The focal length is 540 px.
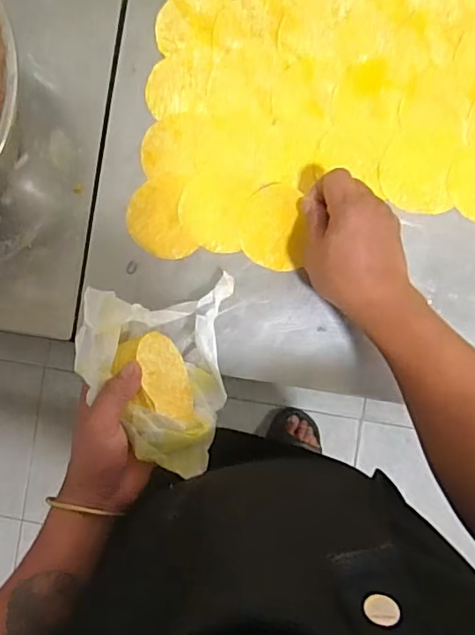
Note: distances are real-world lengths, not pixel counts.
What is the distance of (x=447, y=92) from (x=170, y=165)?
0.280 meters

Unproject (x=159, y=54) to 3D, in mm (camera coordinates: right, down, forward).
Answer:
(-83, -267, 576)

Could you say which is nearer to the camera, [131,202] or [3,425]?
[131,202]

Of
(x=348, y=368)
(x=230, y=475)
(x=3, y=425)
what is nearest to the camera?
(x=230, y=475)

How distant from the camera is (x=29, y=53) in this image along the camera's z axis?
0.578 m

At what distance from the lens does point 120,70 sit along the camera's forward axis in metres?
0.573

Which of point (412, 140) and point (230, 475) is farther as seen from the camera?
point (412, 140)

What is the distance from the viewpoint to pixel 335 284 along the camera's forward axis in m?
0.489

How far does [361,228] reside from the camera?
1.570 ft

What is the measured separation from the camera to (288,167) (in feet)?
1.855

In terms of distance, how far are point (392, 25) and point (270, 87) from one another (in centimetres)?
12.9

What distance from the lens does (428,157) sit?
0.585 m

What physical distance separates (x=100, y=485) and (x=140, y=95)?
1.289ft

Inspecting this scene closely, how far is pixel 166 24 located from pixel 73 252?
0.821 ft

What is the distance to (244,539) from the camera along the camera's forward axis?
0.454m

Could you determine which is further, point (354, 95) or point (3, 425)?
point (3, 425)

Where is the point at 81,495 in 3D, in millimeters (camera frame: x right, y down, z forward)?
(-130, 148, 424)

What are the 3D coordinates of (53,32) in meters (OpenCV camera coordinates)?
(-0.198, -0.301, 0.580)

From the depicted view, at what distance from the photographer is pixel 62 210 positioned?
1.833 feet

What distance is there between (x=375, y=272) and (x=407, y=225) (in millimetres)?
126

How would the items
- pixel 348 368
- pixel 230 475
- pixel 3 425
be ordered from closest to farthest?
pixel 230 475
pixel 348 368
pixel 3 425

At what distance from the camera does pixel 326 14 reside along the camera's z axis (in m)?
0.584

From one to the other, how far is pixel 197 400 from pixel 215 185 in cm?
21.9
